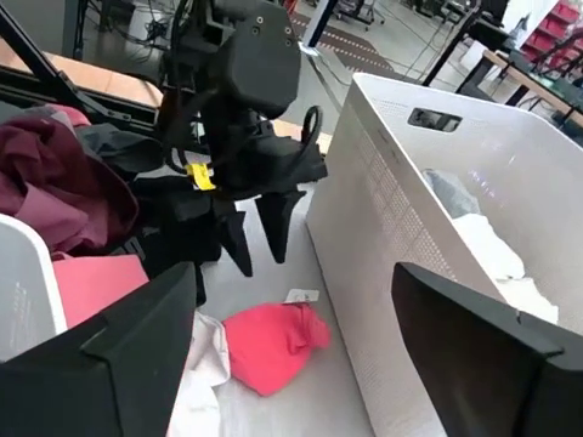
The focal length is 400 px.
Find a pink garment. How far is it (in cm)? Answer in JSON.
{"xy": [275, 333], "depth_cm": 40.4}
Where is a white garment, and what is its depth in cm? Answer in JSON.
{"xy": [207, 365], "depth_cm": 36.4}
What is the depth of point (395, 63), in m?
3.958
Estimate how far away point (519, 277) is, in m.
0.433
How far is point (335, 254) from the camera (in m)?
0.474
